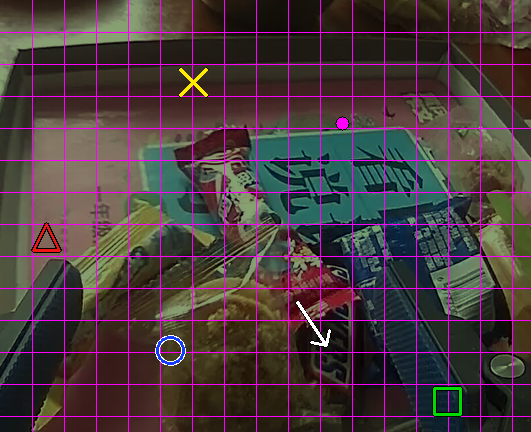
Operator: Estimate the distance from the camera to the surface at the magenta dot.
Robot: 29.3 centimeters
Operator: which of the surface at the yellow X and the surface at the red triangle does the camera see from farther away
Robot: the surface at the yellow X
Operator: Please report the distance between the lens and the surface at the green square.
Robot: 7.8 centimeters
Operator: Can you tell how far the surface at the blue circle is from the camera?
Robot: 14.4 centimeters
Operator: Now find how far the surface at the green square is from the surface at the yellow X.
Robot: 25.0 centimeters
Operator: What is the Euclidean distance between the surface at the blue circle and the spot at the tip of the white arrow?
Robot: 5.9 centimeters
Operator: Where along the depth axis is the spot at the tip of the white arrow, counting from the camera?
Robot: 17.4 centimeters
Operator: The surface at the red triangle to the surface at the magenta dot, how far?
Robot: 18.3 centimeters
